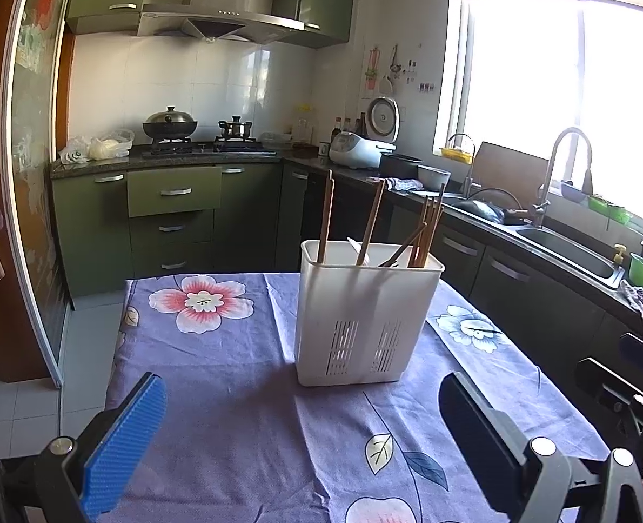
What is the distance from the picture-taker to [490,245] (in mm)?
865

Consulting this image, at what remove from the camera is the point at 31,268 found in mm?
907

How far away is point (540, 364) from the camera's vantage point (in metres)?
0.740

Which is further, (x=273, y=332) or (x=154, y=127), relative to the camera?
(x=154, y=127)

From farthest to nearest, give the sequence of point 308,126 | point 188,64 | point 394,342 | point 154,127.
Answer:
1. point 308,126
2. point 188,64
3. point 154,127
4. point 394,342

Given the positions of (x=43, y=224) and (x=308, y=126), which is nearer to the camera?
(x=43, y=224)

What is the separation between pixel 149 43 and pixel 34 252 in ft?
4.861

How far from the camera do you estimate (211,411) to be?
1.010ft

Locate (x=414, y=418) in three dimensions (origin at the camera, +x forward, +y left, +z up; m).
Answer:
(0.336, -0.107, -0.175)

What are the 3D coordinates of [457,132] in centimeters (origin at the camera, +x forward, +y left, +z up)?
(163.6, -75.7, 71.7)

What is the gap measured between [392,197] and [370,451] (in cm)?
101.1

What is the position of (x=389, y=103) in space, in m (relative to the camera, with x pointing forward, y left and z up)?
(1.601, -0.368, 0.838)

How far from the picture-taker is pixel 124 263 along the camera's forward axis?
1565mm

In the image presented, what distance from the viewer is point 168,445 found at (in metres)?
0.257

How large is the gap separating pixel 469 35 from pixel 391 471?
1990mm

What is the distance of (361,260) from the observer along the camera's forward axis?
31.1cm

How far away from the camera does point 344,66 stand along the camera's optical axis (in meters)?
2.011

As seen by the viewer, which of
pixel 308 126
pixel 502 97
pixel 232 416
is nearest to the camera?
pixel 232 416

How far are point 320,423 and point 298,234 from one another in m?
1.521

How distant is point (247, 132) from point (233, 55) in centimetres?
63.4

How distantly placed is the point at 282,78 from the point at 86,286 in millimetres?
1915

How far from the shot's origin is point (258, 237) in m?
1.946

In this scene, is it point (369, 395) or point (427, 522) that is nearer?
point (427, 522)
